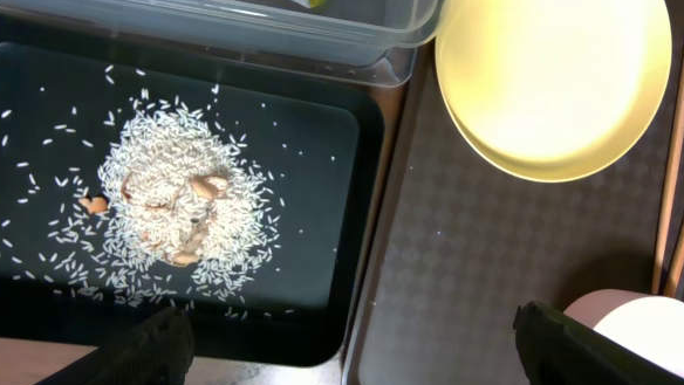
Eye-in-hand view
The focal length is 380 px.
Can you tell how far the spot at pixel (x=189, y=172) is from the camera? That's 26.0 cm.
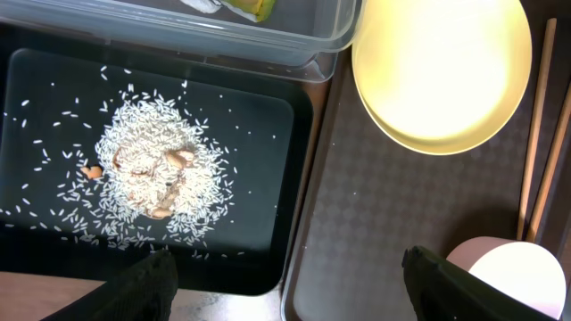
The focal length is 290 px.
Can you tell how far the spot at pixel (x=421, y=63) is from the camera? That's 28.9 cm.
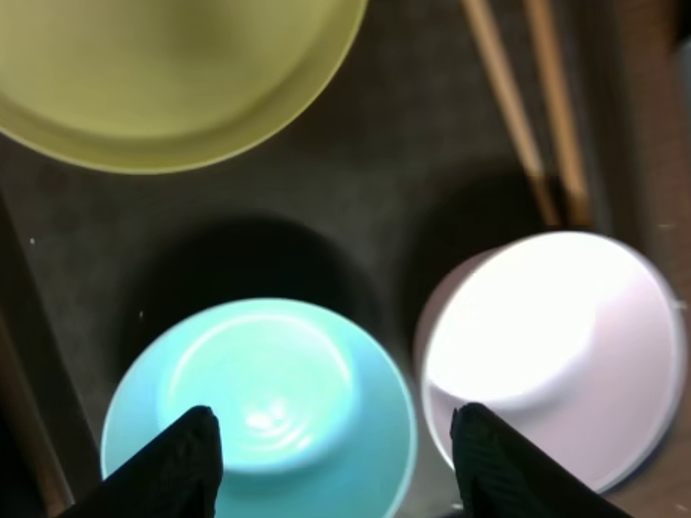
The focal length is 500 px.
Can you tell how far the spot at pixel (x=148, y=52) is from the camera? That's 20.5 cm.
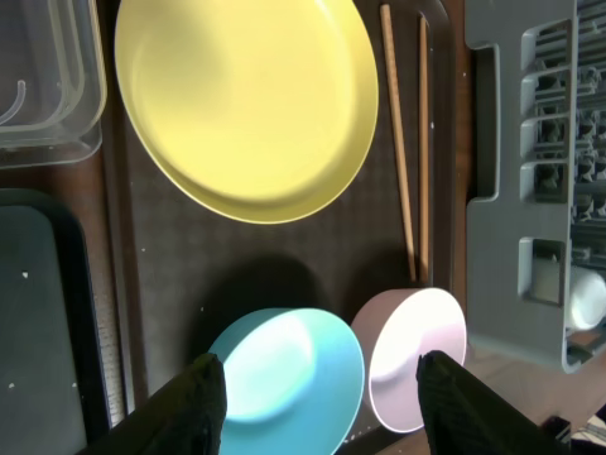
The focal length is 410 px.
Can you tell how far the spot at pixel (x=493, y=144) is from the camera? That's 39.4 cm.
